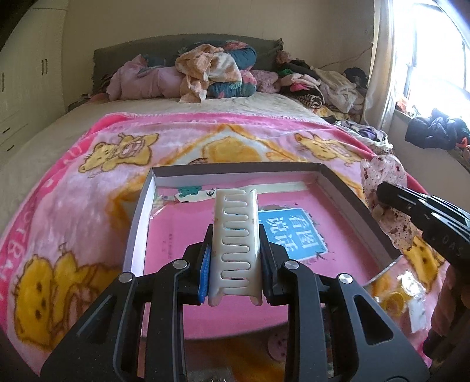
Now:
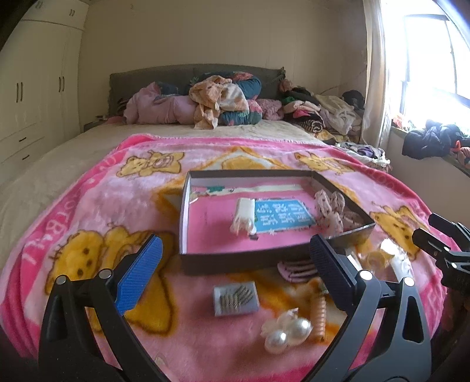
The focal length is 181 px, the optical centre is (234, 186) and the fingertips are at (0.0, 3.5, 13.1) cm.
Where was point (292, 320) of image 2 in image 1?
out of view
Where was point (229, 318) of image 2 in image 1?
out of view
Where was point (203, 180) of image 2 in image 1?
[172, 179]
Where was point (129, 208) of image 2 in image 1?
[81, 224]
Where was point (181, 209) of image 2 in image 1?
[132, 231]
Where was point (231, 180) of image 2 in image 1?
[210, 178]
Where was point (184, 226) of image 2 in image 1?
[136, 258]
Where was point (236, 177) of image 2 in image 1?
[218, 173]
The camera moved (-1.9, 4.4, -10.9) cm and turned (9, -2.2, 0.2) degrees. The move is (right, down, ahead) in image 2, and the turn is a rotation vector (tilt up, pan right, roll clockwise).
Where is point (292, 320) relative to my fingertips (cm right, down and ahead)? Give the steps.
Same point in image 1: out of view, so can't triangulate
Depth by eye ≈ 12.5 cm
Right of the camera ≈ 5.3 cm
Down from the camera ≈ 12.1 cm
From the fingertips = (right, down, depth) - fingertips = (5.3, 12.1, 12.5) - (0.0, 3.5, 13.1) = (5.3, 8.6, -0.6) cm
Would the fingertips close on that exact spot? no
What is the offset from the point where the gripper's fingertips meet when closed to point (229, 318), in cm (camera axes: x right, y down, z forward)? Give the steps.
Same point in image 1: out of view, so can't triangulate
Depth by eye ≈ 14.8 cm
Right of the camera ≈ -0.5 cm
Down from the camera ≈ 13.3 cm
From the fingertips = (right, down, depth) - fingertips = (-0.5, 13.3, 14.8) - (0.0, 3.5, 13.1) = (-0.5, 9.8, 1.7) cm
Would the fingertips close on that exact spot? no
